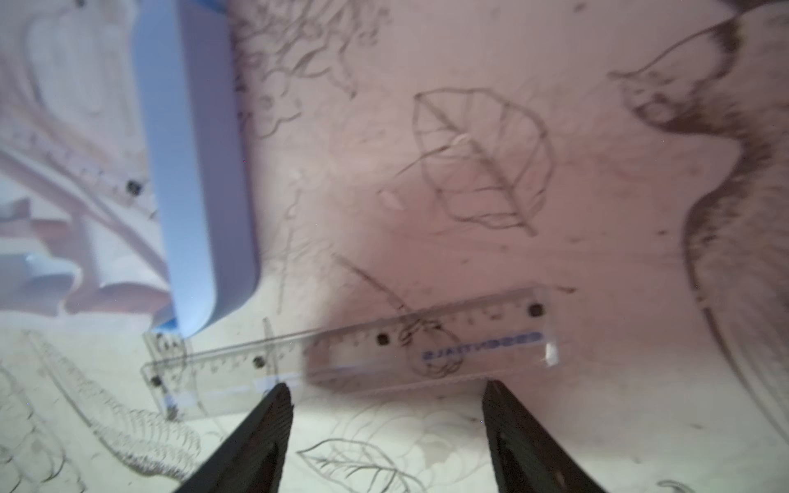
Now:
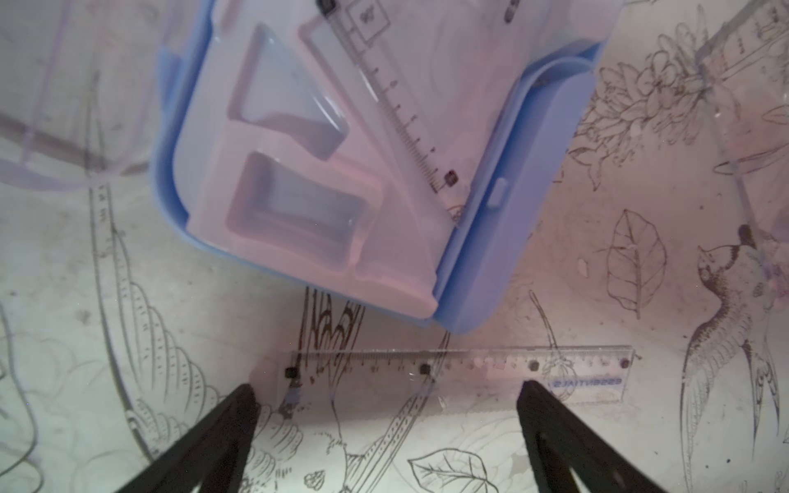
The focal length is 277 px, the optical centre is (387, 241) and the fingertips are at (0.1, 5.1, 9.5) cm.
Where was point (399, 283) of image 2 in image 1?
[108, 307]
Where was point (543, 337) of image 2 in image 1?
[382, 302]
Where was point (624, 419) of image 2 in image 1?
[589, 383]
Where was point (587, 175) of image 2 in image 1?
[331, 84]
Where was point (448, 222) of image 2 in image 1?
[158, 228]
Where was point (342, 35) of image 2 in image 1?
out of view
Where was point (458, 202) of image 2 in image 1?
[151, 205]
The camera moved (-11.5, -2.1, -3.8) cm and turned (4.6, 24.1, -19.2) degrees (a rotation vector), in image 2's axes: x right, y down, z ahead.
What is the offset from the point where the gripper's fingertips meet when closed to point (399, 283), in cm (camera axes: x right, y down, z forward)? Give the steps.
Match in image 1: (108, 307)
Lens distortion: small
Without the rotation = (108, 307) rotated by (-4.6, -24.1, 19.2) degrees = (-383, 181)
Shift in x = -383 - 399 = -782 px
Pixels from centre = -383 - 387 = -770 px
Depth = (focal length × move right - pixels from centre × move ahead) / shift = (277 × (-11.5) - (-770) × (-3.8)) / (-782) = (-3185.5 - 2926) / (-782) = -6111.5 / (-782) = 7.8 cm
Right of the camera = (x - centre x) × depth / focal length = (399 - 387) × 7.8 / 277 = 0.3 cm
Down from the camera = (y - centre y) × depth / focal length = (283 - 241) × 7.8 / 277 = 1.2 cm
From the fingertips = (right, down, depth) - fingertips = (0.3, 1.2, 7.8) - (0.1, 5.1, 9.5) = (0.2, -3.9, -1.7) cm
Between the fingers? no
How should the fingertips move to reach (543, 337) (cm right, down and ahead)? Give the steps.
Match in image 1: (382, 302)
Lens distortion: small
Without the rotation = (382, 302) rotated by (-4.6, -24.1, 19.2) degrees = (230, 307)
Shift in x = 230 - 543 = -313 px
Pixels from centre = 230 - 387 = -157 px
Depth = (focal length × move right - pixels from centre × move ahead) / shift = (277 × (-11.5) - (-157) × (-3.8)) / (-313) = (-3185.5 - 596.6) / (-313) = -3782.1 / (-313) = 12.1 cm
Right of the camera ≈ 6.8 cm
Down from the camera ≈ 3.9 cm
From the fingertips = (right, down, depth) - fingertips = (6.8, 3.9, 12.1) - (0.1, 5.1, 9.5) = (6.7, -1.2, 2.6) cm
Between the fingers? no
